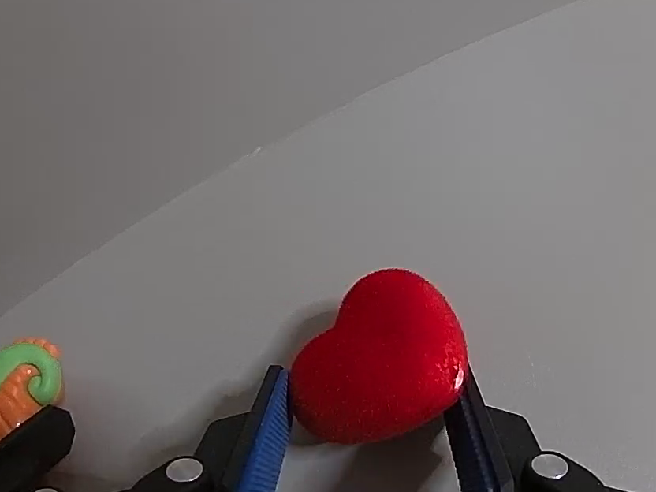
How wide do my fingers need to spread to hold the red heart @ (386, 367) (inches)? ~1.7 inches.
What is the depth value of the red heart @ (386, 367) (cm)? ~10.7 centimeters.
